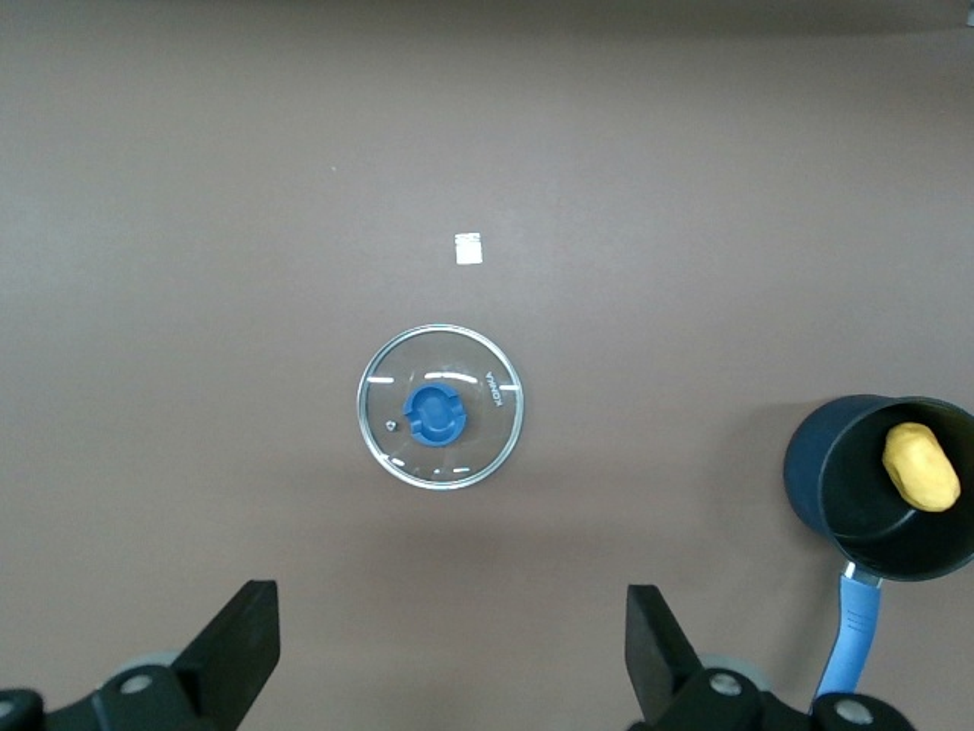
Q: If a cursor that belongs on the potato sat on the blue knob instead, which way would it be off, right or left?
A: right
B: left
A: B
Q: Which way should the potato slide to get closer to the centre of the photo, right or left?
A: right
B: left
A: B
